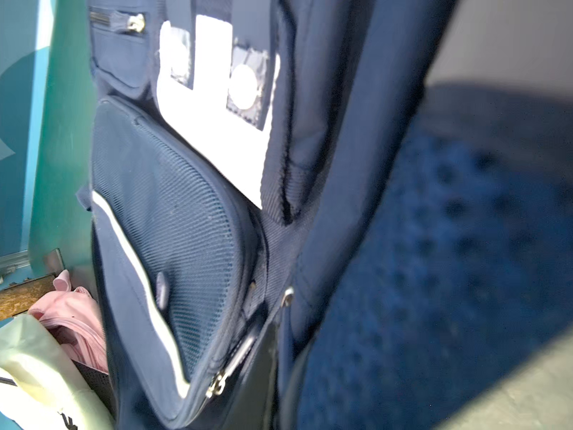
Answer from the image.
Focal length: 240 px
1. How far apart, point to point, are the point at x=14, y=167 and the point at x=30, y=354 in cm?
41.0 cm
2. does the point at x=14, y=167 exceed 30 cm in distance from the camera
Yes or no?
yes
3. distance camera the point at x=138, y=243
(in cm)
17.2 cm
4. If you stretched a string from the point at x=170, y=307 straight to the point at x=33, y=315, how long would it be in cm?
50.2 cm
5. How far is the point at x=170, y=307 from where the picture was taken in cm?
14.7 cm
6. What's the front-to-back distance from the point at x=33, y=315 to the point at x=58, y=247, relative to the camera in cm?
11.5 cm
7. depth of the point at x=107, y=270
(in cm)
22.0 cm
